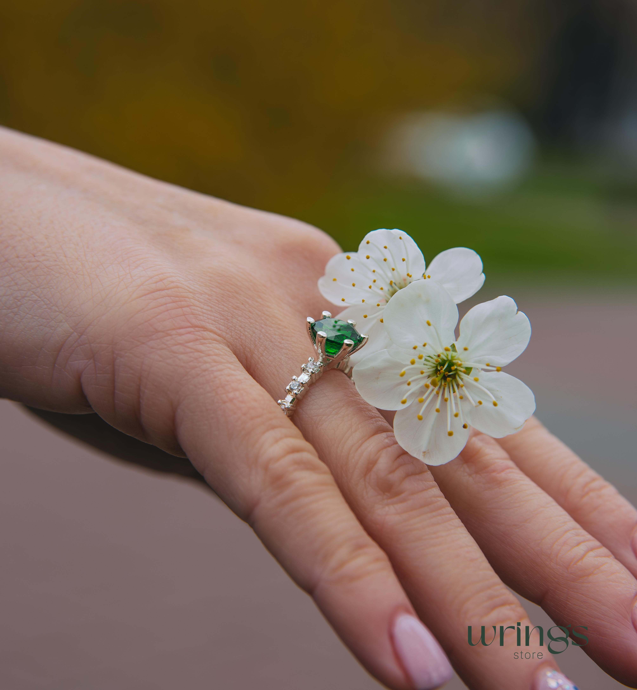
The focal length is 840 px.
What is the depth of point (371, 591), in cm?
12.8
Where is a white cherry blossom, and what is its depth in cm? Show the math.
Position in the image: (447, 371)
Endpoints: (433, 464), (448, 294)
Span in the image = sqrt((448 - 433)^2 + (464 - 294)^2) = 171 px
Physical span: about 3.0 cm
Distance from the camera = focal length * physical span / span in the image = 840 * 3.0 / 171 = 14.7 cm
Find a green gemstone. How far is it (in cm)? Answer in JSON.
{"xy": [335, 334], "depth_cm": 15.1}
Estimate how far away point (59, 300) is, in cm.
15.4
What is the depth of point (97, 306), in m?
0.152
